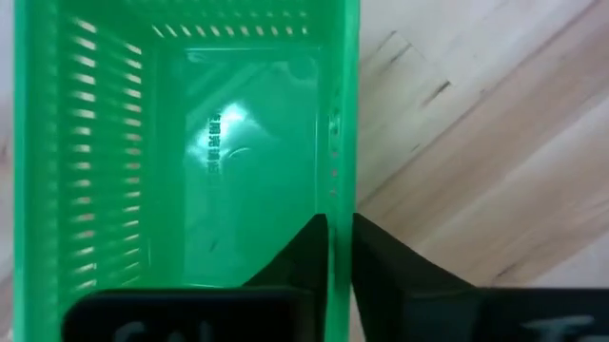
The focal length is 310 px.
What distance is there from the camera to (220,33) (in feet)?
0.528

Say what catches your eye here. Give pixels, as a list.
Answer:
- green basket (340,180)

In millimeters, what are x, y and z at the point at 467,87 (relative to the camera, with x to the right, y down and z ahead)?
(76, -41, 144)

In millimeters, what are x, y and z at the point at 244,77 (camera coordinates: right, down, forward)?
(-34, -53, 167)

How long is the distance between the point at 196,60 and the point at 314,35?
67mm

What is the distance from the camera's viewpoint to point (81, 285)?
13.4 cm

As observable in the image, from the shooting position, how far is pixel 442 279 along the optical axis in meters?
0.061

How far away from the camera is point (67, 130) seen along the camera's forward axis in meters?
0.126

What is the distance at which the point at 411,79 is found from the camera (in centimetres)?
15.1

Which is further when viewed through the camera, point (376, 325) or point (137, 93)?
point (137, 93)

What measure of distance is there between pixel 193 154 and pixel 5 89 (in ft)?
0.660

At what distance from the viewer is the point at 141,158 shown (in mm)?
167

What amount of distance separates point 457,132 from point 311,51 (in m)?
0.084

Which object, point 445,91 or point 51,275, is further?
point 445,91

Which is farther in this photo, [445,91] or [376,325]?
[445,91]

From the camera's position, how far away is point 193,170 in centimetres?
17.3

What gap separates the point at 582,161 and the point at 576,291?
0.438 ft

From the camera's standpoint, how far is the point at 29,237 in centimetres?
11.3
